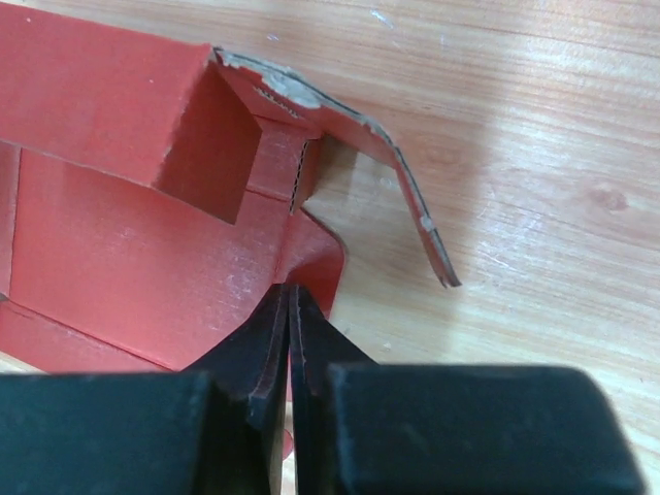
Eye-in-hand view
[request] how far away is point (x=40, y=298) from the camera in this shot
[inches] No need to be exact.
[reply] 7
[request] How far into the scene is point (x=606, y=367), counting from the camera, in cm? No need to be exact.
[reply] 14
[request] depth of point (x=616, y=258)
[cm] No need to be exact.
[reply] 13
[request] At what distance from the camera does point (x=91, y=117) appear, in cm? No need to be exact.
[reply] 7
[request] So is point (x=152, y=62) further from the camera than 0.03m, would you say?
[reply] Yes.
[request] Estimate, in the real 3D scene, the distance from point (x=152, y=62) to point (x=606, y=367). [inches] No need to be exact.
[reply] 6
